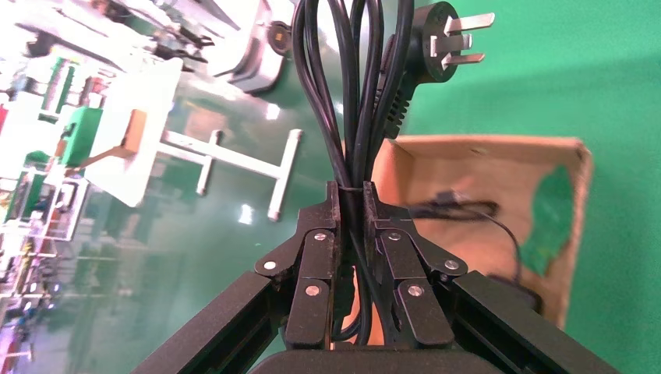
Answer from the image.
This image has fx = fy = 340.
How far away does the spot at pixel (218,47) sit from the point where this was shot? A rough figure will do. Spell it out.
One hundred ninety-four centimetres

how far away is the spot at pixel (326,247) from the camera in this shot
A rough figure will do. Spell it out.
Eleven centimetres

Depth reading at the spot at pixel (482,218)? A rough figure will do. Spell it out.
Thirty-three centimetres

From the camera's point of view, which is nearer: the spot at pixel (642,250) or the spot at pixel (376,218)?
The spot at pixel (376,218)

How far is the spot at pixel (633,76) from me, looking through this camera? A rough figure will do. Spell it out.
Twenty-eight centimetres

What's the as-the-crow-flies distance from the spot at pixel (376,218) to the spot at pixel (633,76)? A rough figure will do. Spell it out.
Twenty-nine centimetres

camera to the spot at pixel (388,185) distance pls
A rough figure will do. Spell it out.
Thirty-eight centimetres

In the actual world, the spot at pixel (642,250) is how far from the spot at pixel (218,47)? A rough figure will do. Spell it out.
Two hundred nine centimetres

